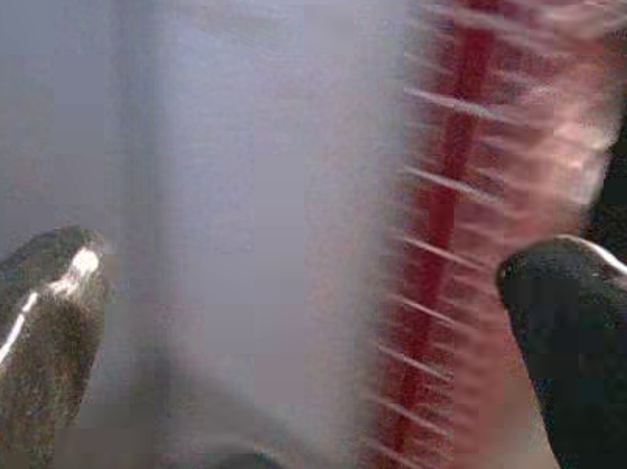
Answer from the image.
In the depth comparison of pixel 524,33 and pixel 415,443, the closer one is pixel 524,33.
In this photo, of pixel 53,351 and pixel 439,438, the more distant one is pixel 439,438.
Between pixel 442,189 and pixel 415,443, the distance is 25.0 cm.
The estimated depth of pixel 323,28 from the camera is 52.4 cm.
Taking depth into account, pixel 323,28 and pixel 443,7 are 11.6 cm apart.
